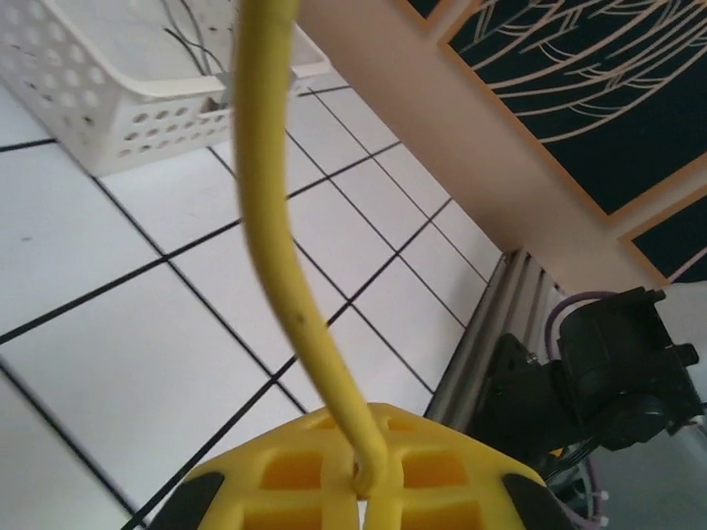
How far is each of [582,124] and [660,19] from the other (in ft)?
0.401

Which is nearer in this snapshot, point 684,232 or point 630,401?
point 630,401

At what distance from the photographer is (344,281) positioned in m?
0.355

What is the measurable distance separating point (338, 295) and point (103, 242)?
166 millimetres

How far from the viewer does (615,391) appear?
0.271 m

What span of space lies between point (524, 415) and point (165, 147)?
0.322 m

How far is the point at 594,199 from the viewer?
1.842 ft

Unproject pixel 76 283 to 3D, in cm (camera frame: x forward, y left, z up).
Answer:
(22.7, 14.4, -0.8)

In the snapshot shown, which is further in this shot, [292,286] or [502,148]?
[502,148]

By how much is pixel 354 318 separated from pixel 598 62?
43.0 cm

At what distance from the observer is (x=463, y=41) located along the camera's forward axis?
0.555 metres

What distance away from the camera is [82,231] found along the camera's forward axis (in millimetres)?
245

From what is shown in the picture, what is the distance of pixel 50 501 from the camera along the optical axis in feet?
0.571

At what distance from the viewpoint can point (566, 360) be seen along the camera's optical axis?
1.006 feet

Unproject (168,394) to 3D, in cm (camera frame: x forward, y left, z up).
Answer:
(22.4, 9.4, -6.6)

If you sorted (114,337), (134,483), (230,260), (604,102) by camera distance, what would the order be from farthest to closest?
1. (604,102)
2. (230,260)
3. (114,337)
4. (134,483)

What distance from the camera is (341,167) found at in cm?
45.1
